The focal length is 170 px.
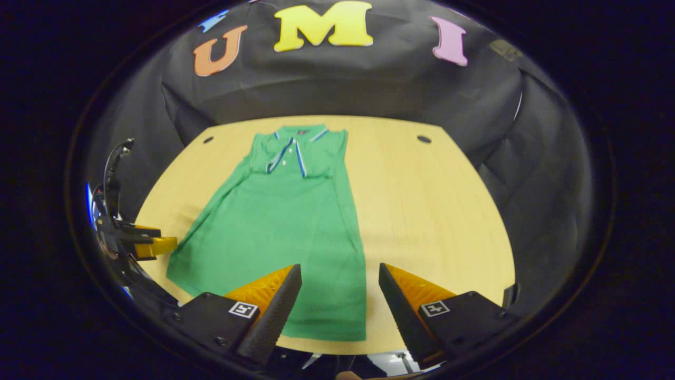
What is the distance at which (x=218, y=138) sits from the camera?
0.552 meters

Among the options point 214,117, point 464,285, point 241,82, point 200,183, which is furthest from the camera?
point 214,117

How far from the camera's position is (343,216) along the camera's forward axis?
0.305 m

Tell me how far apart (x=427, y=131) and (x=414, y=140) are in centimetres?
13.7

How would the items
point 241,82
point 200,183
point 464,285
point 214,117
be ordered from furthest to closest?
point 214,117 → point 241,82 → point 200,183 → point 464,285

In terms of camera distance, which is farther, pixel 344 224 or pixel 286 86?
pixel 286 86

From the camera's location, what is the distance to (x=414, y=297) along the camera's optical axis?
0.083 m

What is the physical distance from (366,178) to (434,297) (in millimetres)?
324

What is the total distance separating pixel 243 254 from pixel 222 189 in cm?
20.6

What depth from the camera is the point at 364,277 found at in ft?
0.744

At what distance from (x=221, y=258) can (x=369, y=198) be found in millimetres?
323

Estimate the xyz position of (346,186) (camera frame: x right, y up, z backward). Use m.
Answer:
(0.017, 0.019, -0.355)

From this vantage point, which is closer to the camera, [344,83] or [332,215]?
[332,215]

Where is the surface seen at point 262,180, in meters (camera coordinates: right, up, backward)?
(-0.178, 0.038, -0.367)

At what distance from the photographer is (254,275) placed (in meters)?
0.222

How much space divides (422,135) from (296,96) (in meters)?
0.521

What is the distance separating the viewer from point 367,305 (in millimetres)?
195

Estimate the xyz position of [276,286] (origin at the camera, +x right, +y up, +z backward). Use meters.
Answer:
(-0.047, -0.078, -0.101)

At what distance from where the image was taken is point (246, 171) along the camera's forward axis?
0.386m

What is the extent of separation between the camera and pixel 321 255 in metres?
0.254

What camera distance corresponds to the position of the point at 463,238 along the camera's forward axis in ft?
0.846

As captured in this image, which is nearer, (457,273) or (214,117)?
(457,273)

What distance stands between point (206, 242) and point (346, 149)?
44.2 cm
